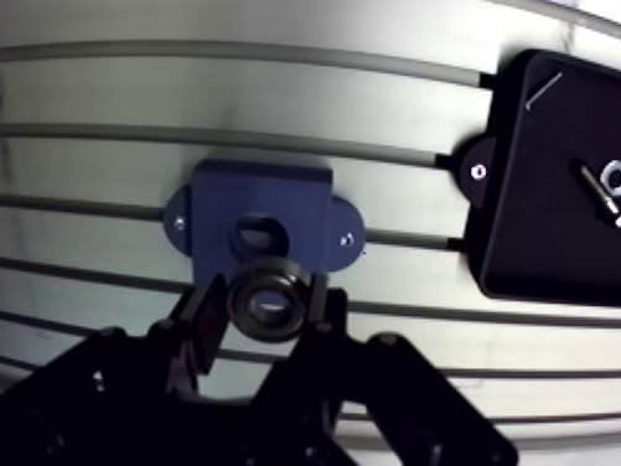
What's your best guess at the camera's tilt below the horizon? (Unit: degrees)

66 deg

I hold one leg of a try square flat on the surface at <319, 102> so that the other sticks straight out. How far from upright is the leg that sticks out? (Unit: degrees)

0 deg

